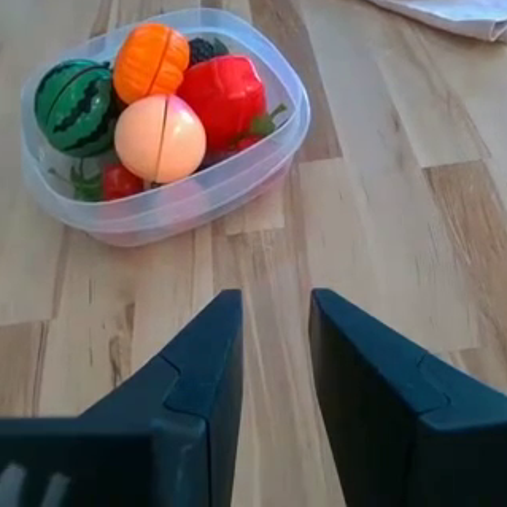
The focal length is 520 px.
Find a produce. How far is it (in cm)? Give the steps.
Position in the image: (158, 137)
Edges: (119, 159), (199, 119)
Apparent span = √((199 − 119)² + (159 − 119)²) = 89 px
Real span ≈ 4.7 cm
Distance = focal length × real span ÷ apparent span = 520 × 4.7 ÷ 89 = 27.5 cm
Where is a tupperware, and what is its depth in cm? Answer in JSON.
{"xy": [178, 218], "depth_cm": 26.5}
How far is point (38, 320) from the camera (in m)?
0.277
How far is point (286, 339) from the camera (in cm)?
25.1
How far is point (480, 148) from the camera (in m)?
0.313
